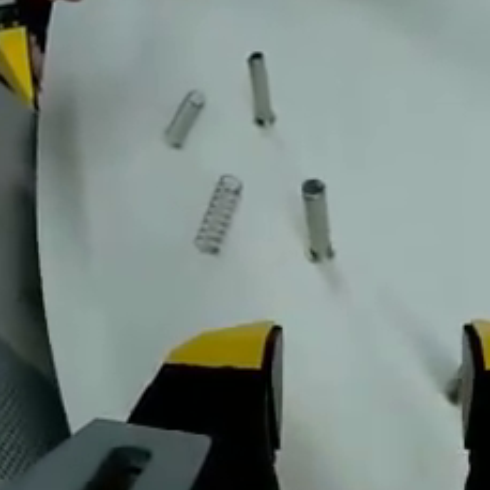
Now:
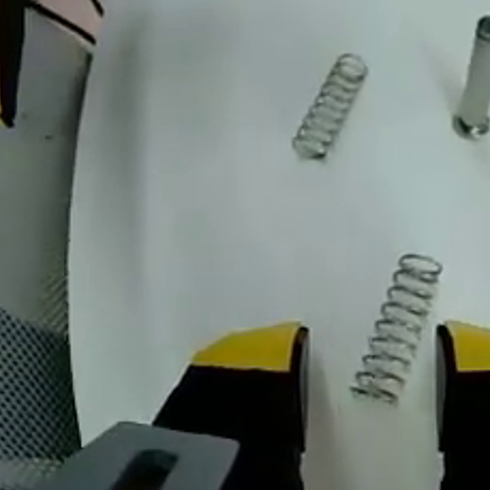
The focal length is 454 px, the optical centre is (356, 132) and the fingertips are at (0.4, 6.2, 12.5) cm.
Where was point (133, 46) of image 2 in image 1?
[66, 107]
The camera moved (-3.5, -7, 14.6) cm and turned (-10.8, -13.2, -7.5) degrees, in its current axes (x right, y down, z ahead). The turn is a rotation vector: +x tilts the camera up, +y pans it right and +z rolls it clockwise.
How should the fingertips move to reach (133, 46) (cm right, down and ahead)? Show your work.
Same point in image 1: (66, 107)
Lens distortion: too large to triangulate
Depth by eye ~ 24.5 cm
Right of the camera ~ -13.3 cm
Down from the camera ~ -5.2 cm
From the fingertips = (right, down, depth) - fingertips = (-13.3, -5.2, 24.5) - (0.4, 6.2, 12.5) = (-13.7, -11.4, 12.0) cm
Between the fingers? no
